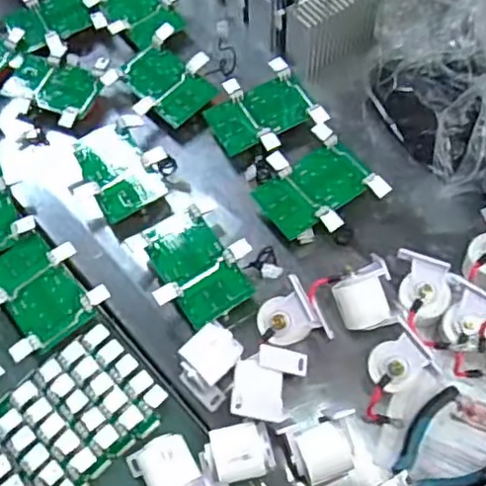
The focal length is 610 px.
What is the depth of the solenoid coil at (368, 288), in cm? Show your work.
Edge pixels: (372, 254), (393, 324)
Physical size ≈ 7.1 cm
Apparent size = sqrt((393 - 372)^2 + (324 - 254)^2) = 73 px
Depth = focal length * physical size / apparent size = 610 * 7.1 / 73 = 59.3 cm
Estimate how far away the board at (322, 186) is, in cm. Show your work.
Edge pixels: (270, 223), (363, 164)
Physical size ≈ 11.9 cm
Apparent size = sqrt((363 - 270)^2 + (223 - 164)^2) = 110 px
Depth = focal length * physical size / apparent size = 610 * 11.9 / 110 = 66.0 cm
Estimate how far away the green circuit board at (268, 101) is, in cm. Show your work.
Edge pixels: (211, 132), (302, 88)
Physical size ≈ 11.8 cm
Apparent size = sqrt((302 - 211)^2 + (132 - 88)^2) = 101 px
Depth = focal length * physical size / apparent size = 610 * 11.8 / 101 = 71.3 cm
